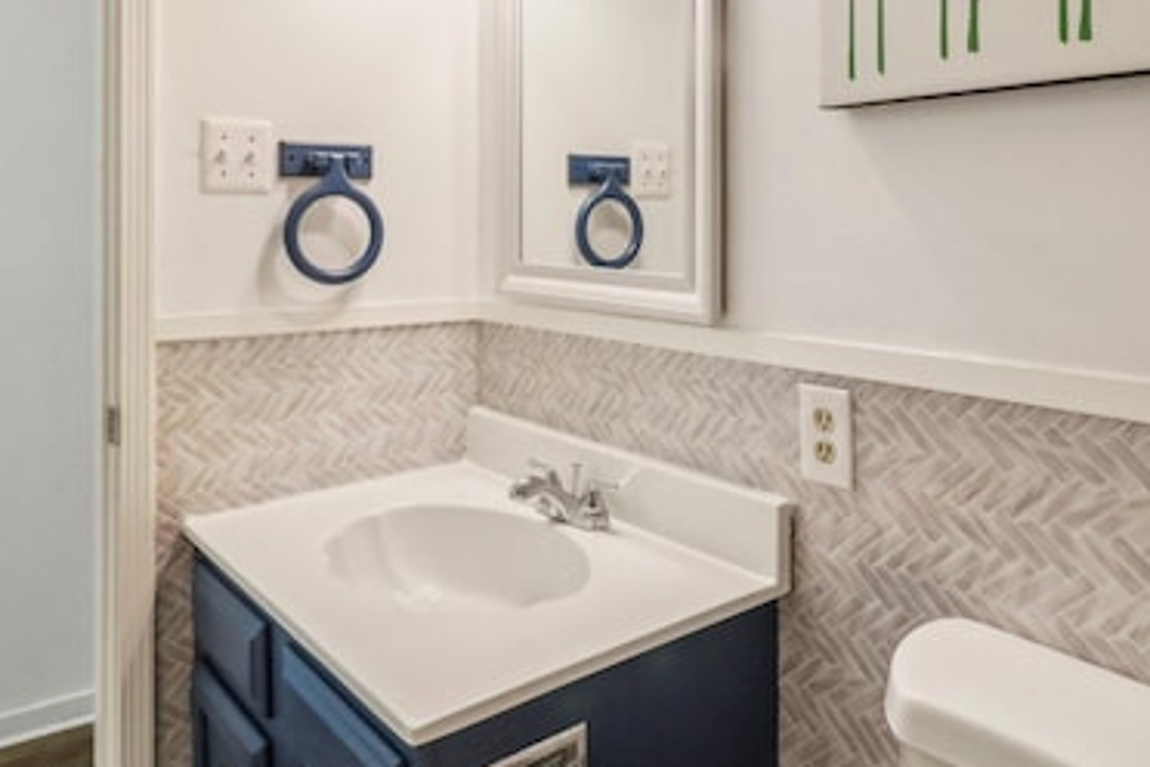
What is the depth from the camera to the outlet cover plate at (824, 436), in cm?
113.5
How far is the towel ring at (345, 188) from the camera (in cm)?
155.4
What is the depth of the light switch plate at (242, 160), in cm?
148.3
